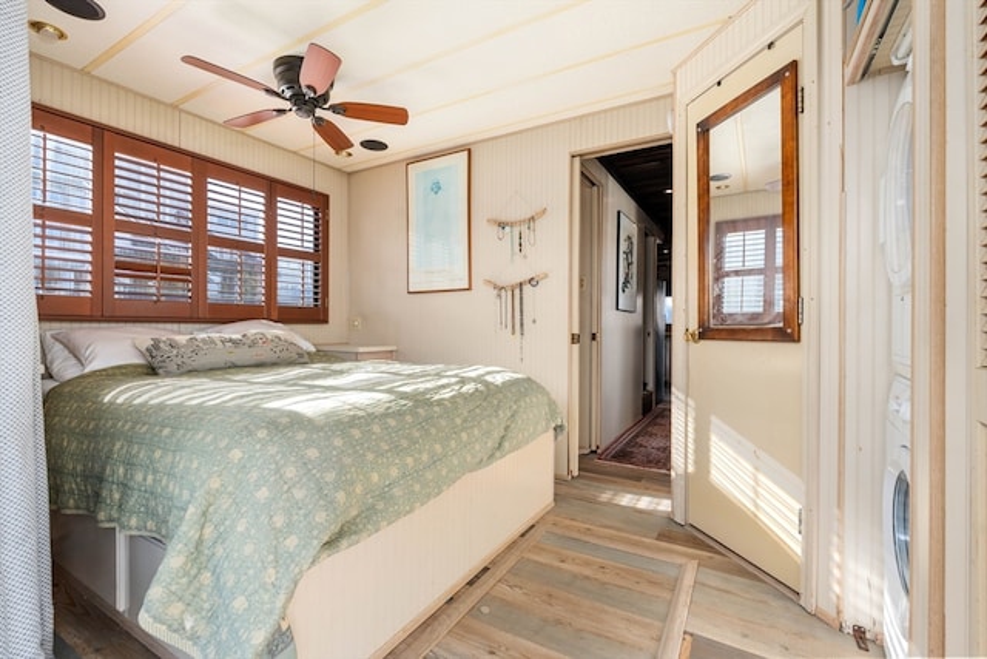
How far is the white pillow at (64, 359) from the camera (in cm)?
222.9
